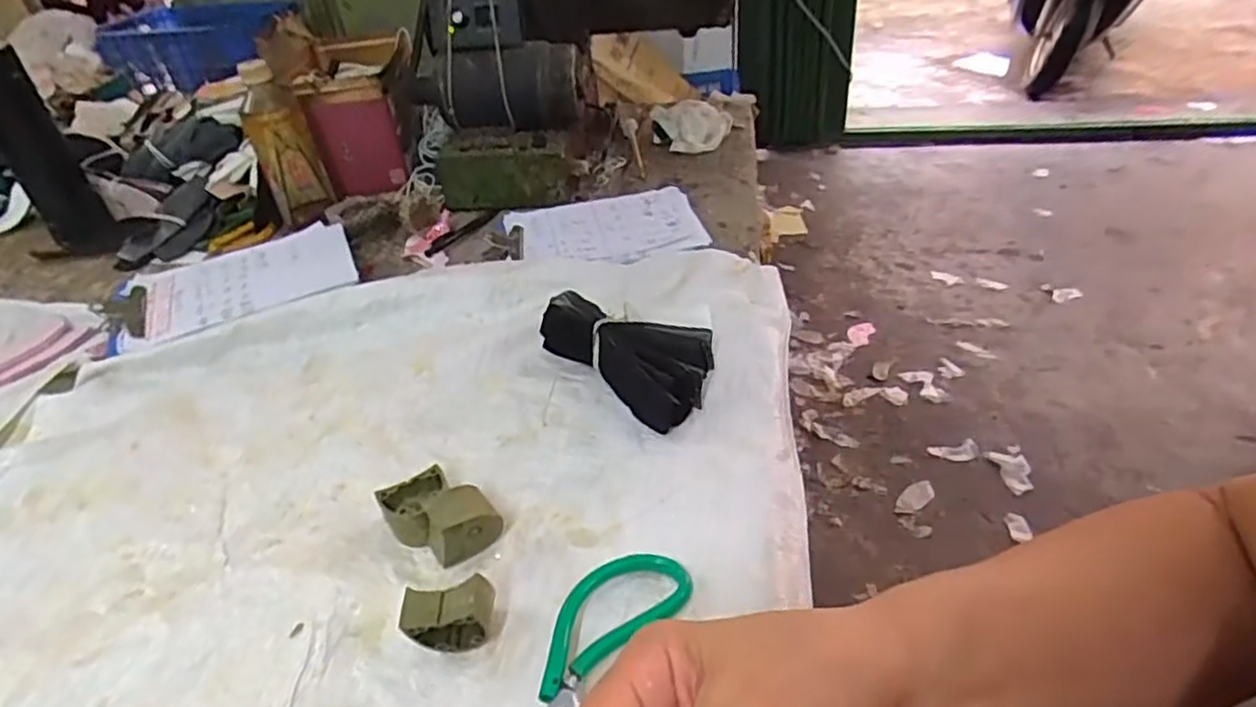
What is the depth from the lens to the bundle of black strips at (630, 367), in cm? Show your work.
Opposite edges: (542, 320), (714, 368)
Physical size across the view ≈ 14.3 cm
Size in pixels = √((714 - 542)² + (368 - 320)²) = 179 px
Focal length ≈ 700 px
Distance = focal length × physical size / size in pixels = 700 × 14.3 / 179 = 55.9 cm
